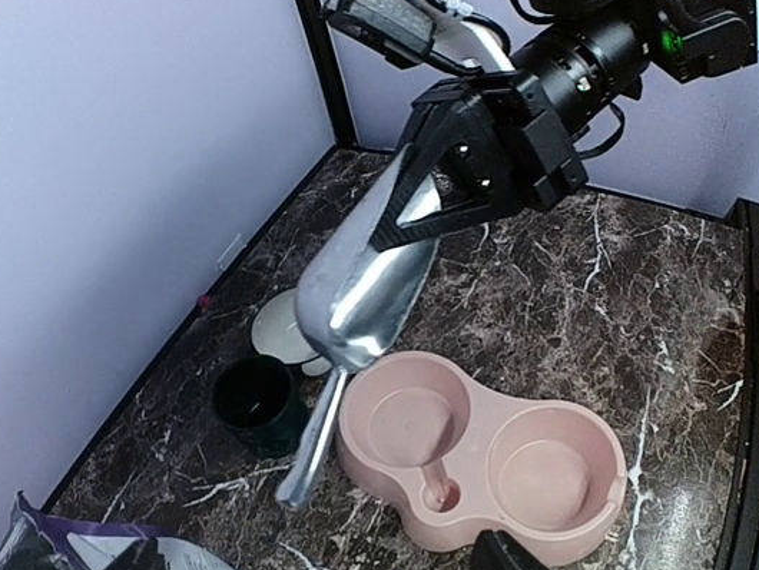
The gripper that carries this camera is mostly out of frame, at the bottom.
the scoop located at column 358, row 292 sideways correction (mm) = right by 19
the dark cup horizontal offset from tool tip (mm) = left by 75
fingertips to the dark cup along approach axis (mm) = 381
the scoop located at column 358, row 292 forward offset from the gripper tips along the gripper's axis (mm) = 151
